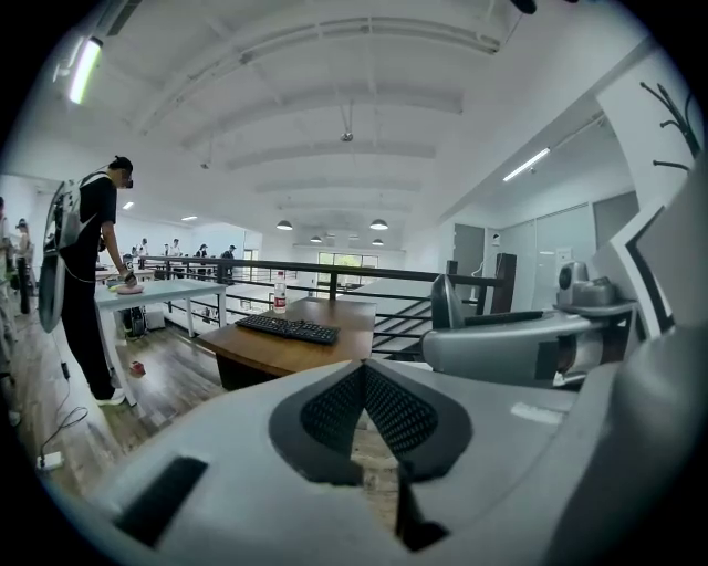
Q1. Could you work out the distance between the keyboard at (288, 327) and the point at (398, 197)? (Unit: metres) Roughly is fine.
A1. I'd say 5.4 m.

